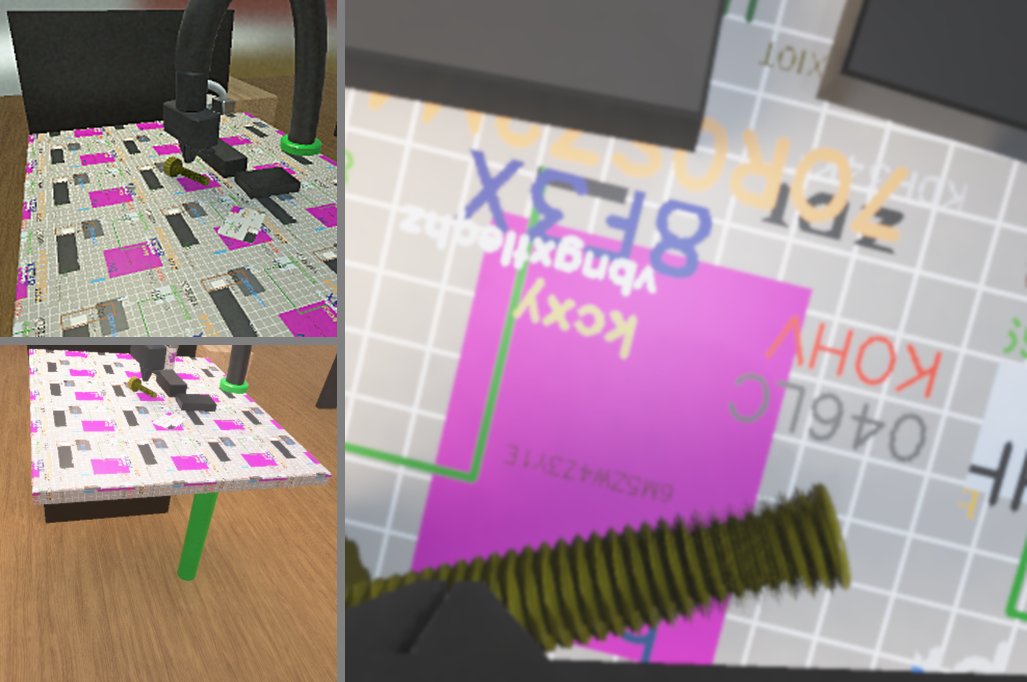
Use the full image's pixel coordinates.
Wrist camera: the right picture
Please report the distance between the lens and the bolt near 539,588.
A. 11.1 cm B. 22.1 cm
A.

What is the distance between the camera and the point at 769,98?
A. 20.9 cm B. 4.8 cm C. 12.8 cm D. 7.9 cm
C.

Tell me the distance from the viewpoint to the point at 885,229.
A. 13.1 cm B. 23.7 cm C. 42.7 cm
A.

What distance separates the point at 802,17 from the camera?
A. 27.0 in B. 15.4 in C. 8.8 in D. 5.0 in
D.

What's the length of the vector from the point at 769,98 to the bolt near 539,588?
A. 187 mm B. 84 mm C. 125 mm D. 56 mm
B.

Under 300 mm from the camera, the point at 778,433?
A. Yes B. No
A.

